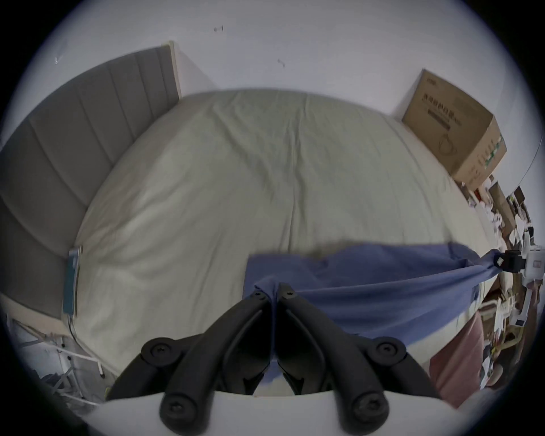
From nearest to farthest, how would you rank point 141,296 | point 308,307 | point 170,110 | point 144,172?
point 308,307, point 141,296, point 144,172, point 170,110

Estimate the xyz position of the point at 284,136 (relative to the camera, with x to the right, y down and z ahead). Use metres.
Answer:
(0.031, -0.225, 0.407)

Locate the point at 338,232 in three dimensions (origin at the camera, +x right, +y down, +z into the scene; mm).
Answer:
(112, 23, 261)

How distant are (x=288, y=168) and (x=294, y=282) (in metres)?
0.235

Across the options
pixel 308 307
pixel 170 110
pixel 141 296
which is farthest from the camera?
pixel 170 110

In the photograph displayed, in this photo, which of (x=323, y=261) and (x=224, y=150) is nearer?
(x=323, y=261)

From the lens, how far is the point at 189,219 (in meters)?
0.254

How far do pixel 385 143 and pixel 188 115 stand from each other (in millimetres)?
770

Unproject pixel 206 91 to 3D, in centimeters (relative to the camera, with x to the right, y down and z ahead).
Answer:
(-39.1, -74.9, 70.1)

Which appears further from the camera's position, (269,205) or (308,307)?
(269,205)

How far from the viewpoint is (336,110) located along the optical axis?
60.1 cm

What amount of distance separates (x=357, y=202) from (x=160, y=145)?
1.796ft

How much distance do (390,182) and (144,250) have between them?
0.573 meters

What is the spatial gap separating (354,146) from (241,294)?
1.626 ft

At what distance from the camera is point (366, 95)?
72.1 centimetres

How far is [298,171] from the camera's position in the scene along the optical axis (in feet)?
1.096

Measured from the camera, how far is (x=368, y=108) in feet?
2.462

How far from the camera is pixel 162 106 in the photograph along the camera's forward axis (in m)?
0.526

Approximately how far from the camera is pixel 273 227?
0.258 metres

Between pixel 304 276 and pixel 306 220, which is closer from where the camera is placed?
pixel 304 276

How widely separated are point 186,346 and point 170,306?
183 millimetres

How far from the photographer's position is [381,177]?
0.358m

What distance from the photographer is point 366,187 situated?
1.078ft
